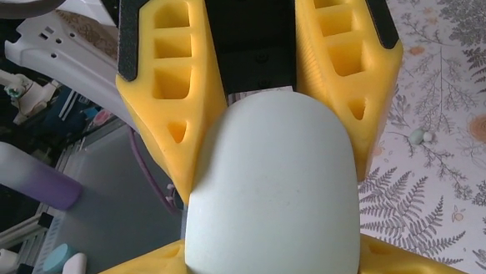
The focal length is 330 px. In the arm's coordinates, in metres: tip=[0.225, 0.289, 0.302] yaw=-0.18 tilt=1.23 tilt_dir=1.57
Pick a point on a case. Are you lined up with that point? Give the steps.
Case: at (274, 213)
Going straight down, the gripper lands at: (273, 252)
Offset right in the image ~ 0.013 m
Offset up in the image ~ -0.004 m
Image right, in the arm's axes = (cos(yaw), sin(yaw)) = (cos(-0.18), sin(-0.18)) = (0.984, -0.179)
Image up, in the arm's axes = (-sin(yaw), cos(yaw)) = (0.179, 0.984)
Move = offset right * image right + offset up * image up = 0.013 * (0.984, -0.179) + (-0.004) * (0.179, 0.984) = (0.012, -0.006) m
Target = tip + move = (0.225, 0.289) + (0.012, -0.006) = (0.237, 0.283) m
Distance to move = sqrt(0.012**2 + (-0.006)**2) = 0.013 m
Lined up (within 0.02 m)? 0.013 < 0.02, so yes
